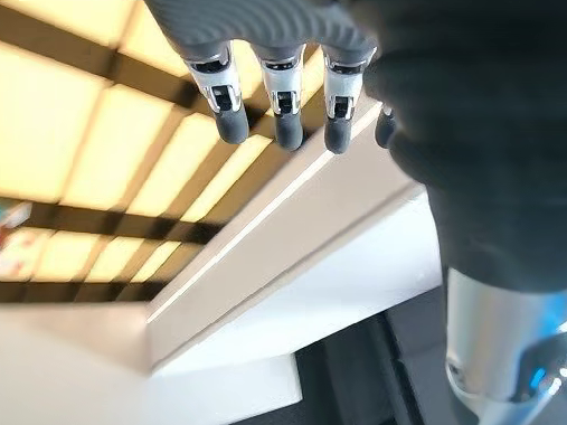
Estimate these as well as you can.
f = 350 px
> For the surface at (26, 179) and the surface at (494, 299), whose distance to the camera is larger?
The surface at (26, 179)
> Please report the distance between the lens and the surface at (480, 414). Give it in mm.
94 mm
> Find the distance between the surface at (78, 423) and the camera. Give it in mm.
1245 mm
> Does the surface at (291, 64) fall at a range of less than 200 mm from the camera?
Yes
